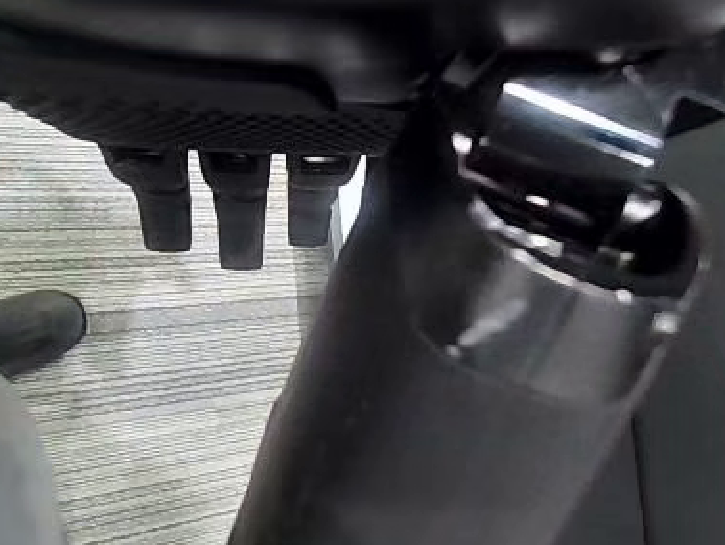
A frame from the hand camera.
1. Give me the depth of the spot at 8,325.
0.480 meters
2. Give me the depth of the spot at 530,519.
0.071 meters
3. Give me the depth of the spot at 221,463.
0.620 meters
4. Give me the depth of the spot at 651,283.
0.061 meters
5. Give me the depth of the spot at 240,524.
0.097 meters
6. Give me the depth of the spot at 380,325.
0.067 meters
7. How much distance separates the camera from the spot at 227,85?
0.059 meters
